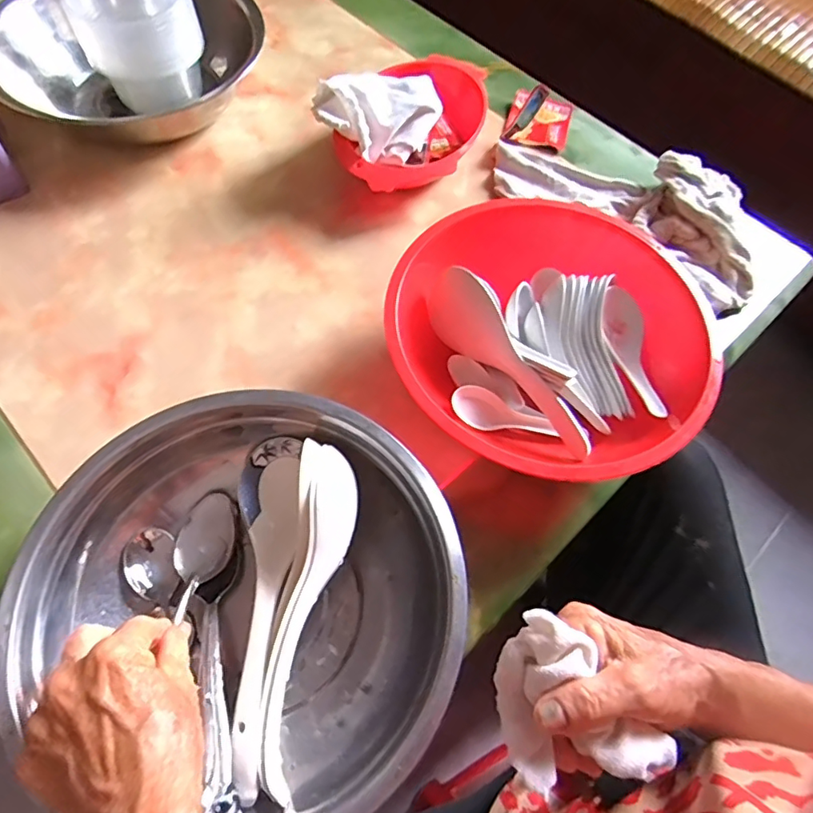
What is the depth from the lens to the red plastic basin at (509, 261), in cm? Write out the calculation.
Opposite edges: (384, 335), (716, 335)
Real size parallel to the image plane ~ 26.8 cm
Apparent size = 716 - 384 = 332 px
Focal length ~ 540 px
Depth = focal length * real size / apparent size = 540 * 26.8 / 332 = 43.6 cm
